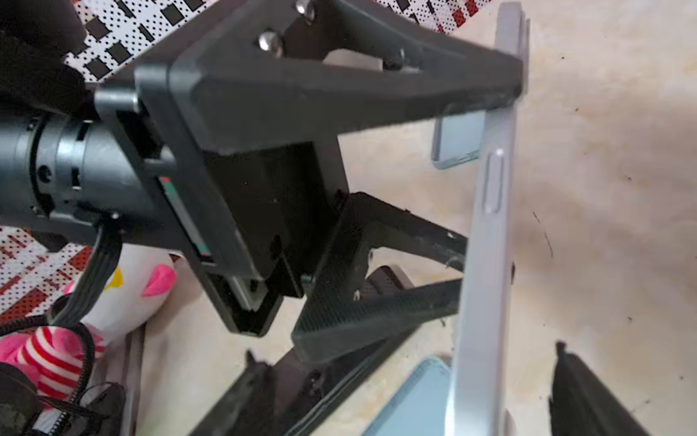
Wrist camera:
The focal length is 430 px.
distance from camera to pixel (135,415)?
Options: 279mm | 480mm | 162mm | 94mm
480mm
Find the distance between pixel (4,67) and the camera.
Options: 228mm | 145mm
145mm
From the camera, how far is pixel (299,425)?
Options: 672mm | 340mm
340mm
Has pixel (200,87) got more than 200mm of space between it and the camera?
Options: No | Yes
No
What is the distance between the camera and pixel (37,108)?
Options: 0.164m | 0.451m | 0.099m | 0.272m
0.164m
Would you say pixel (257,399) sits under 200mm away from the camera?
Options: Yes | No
Yes
